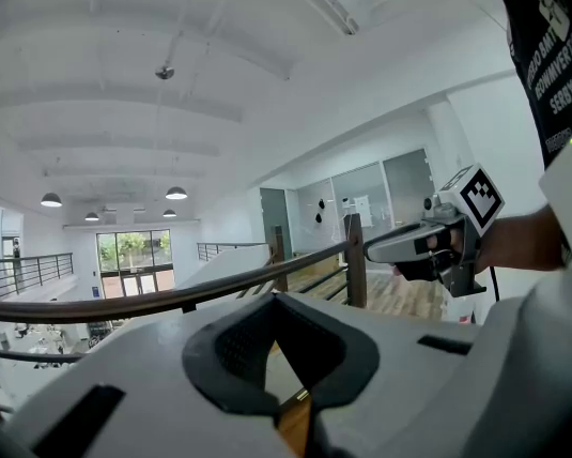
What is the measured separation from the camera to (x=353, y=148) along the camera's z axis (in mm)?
3592

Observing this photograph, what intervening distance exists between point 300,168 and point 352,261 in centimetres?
371.9

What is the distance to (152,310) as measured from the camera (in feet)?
1.59

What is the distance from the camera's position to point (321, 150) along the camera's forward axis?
2.09 metres

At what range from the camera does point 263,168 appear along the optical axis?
2.85 meters

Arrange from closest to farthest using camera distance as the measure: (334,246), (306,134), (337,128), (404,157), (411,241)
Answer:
(411,241) → (334,246) → (337,128) → (306,134) → (404,157)

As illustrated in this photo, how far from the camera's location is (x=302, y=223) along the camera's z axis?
5156 millimetres

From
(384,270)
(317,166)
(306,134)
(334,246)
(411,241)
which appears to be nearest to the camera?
(411,241)

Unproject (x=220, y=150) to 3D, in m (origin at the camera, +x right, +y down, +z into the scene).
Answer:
(-1.927, -2.335, 4.239)

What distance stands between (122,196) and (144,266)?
3071 millimetres

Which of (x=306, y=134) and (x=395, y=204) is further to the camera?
(x=395, y=204)

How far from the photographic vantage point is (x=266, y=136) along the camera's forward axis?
8.790ft

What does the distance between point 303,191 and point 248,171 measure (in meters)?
2.24

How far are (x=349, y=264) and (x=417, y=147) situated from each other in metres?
3.06

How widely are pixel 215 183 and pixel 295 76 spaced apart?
3714 millimetres

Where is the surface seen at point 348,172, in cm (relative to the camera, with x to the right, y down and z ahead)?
(161.0, -141.9, 389.4)

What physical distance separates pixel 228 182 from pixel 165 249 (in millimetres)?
4782

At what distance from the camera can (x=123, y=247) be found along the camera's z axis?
4.80 m

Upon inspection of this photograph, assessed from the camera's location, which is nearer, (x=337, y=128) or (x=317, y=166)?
(x=337, y=128)

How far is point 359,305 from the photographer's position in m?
1.80

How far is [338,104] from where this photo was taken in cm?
164.6

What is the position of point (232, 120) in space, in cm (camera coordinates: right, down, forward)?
(-119.2, -246.6, 308.1)
